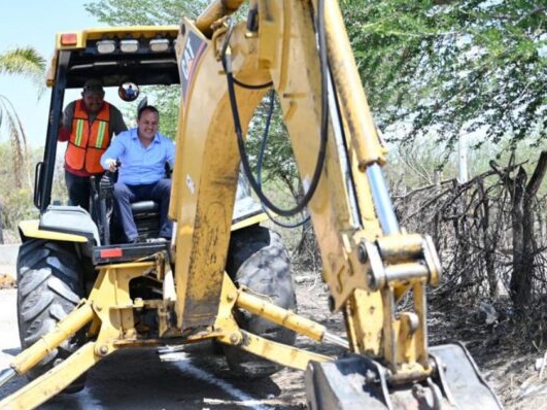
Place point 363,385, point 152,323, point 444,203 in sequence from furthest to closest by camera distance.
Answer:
point 444,203 > point 152,323 > point 363,385

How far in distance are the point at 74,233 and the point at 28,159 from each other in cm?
1965

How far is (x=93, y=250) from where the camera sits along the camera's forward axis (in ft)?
20.7

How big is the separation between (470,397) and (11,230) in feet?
107

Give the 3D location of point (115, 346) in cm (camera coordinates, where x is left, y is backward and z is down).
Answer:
(112, -620, 101)

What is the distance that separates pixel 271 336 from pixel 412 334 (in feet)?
13.3

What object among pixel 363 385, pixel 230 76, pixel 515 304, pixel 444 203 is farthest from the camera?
pixel 444 203

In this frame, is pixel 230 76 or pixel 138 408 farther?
pixel 138 408

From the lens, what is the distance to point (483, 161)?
3984 centimetres

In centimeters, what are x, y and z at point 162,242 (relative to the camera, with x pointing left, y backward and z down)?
(82, -640, 28)

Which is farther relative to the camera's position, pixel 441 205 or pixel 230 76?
pixel 441 205

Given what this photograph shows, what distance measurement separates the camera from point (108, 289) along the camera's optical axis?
6348 mm

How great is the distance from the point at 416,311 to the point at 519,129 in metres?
5.41

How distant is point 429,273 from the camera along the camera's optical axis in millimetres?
2896

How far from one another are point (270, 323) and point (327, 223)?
3.52 metres

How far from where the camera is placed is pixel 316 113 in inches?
134

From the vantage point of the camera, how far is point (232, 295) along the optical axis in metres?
6.48

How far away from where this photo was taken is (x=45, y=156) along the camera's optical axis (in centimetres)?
716

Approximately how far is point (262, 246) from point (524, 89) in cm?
253

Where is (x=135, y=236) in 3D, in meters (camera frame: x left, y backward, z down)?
(1.06, -6.68, 0.24)

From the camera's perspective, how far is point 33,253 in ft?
22.2

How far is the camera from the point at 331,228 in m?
3.34

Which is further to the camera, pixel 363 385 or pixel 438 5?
pixel 438 5
